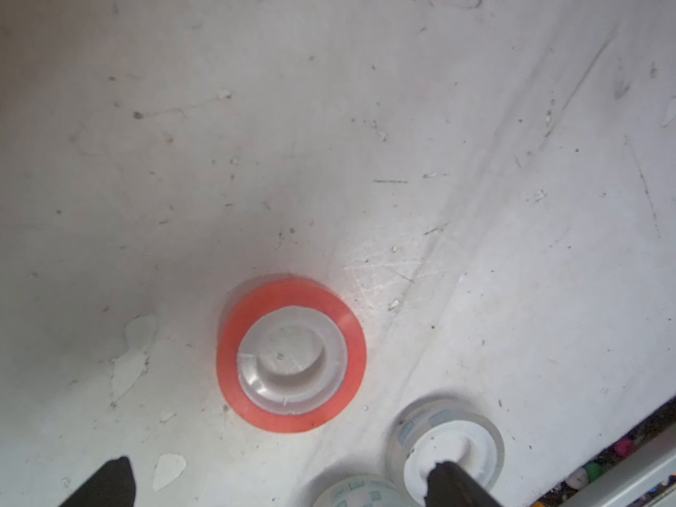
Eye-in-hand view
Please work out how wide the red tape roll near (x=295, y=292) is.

5.3 centimetres

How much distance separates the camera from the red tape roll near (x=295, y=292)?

12.4 centimetres

